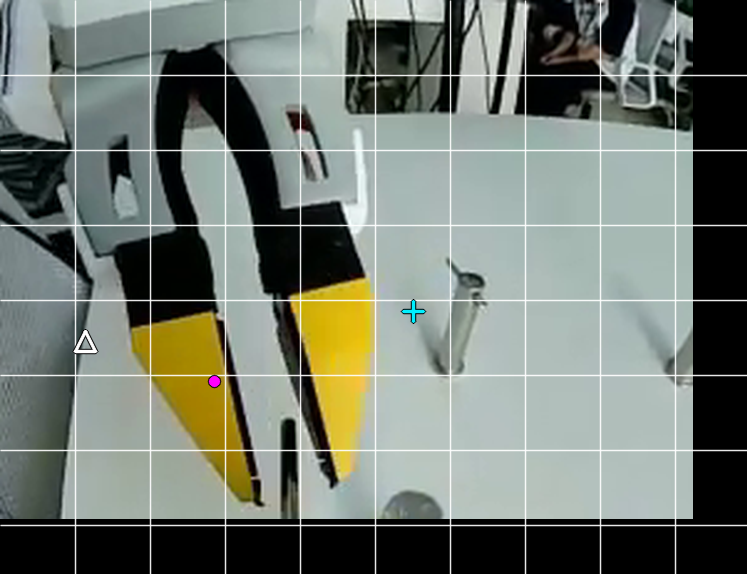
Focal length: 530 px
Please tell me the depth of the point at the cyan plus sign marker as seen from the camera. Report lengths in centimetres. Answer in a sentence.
I'd say 33.5 cm.
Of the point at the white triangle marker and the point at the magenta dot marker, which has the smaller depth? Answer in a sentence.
That's the point at the magenta dot marker.
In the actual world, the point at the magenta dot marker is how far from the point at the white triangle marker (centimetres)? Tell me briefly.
About 22.1 cm apart.
